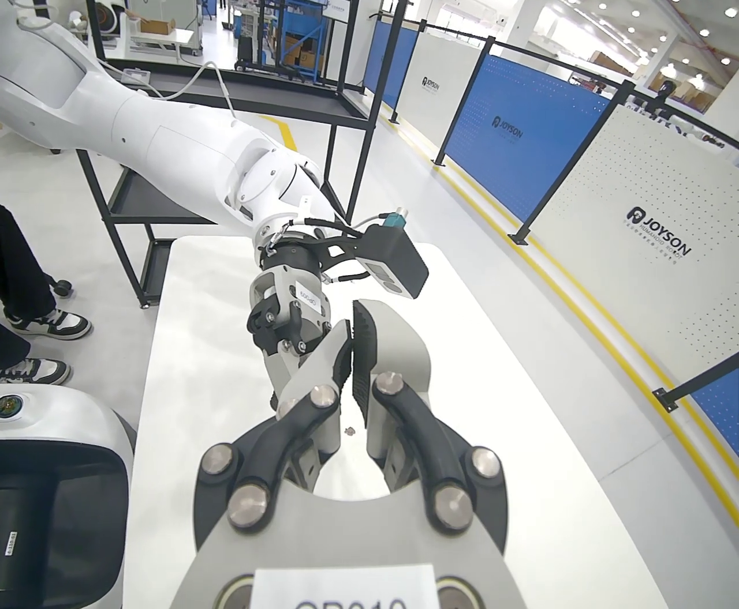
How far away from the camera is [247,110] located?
0.648 meters

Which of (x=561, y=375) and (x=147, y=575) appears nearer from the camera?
(x=147, y=575)

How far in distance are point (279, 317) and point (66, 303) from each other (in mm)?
944

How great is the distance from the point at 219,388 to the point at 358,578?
350mm

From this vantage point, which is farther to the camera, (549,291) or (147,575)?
(549,291)

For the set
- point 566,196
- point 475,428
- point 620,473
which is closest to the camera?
point 475,428

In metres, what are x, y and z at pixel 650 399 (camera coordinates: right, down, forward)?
(1.163, 0.472, 1.116)

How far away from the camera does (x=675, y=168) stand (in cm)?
103.6

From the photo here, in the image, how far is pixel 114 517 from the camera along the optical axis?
0.402m

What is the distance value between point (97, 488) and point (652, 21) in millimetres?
5531

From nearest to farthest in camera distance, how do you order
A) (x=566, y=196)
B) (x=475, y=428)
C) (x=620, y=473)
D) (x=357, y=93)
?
(x=475, y=428)
(x=620, y=473)
(x=566, y=196)
(x=357, y=93)

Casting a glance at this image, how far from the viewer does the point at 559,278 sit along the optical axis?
1443 millimetres

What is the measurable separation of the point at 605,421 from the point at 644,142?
3.720ft

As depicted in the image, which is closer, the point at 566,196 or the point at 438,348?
the point at 438,348

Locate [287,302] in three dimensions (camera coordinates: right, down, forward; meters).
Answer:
(-0.063, 0.011, 0.211)

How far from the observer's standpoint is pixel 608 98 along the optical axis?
121.0 centimetres

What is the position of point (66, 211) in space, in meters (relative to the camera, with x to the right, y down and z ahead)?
(-1.091, -0.269, 0.921)

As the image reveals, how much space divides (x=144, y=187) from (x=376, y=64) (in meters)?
2.028

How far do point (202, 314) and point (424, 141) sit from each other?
209.2 cm

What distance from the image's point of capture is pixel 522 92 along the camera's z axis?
1484 mm

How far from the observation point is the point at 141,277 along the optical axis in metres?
0.815

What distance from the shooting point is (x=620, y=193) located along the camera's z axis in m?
1.202

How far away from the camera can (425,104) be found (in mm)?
1949
